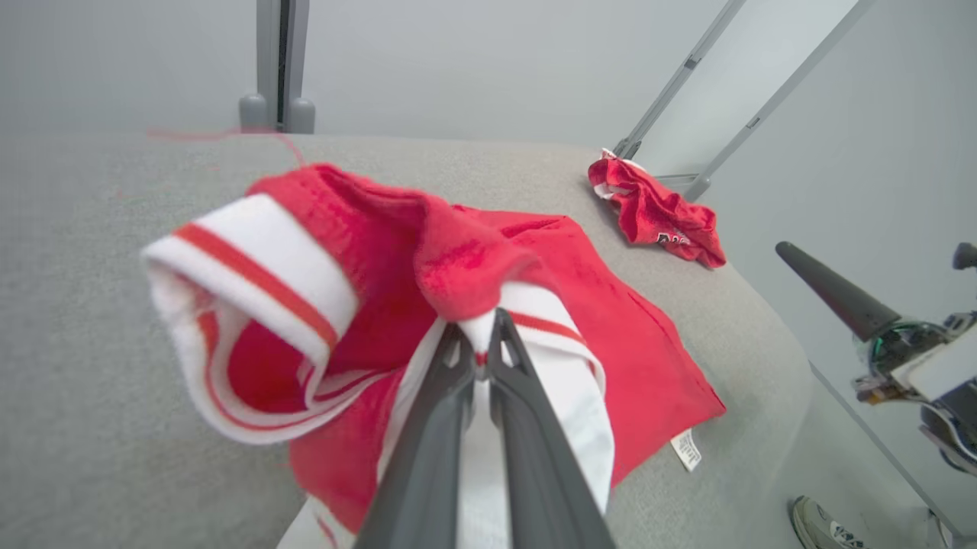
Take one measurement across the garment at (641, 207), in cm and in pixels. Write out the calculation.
Actual span ≈ 21.0 cm
Opposite edges: (588, 175), (725, 259)
Span in the image = sqrt((725 - 588)^2 + (259 - 175)^2) = 161 px
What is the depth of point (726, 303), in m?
0.46
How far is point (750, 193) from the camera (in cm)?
102.6
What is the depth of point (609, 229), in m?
0.45
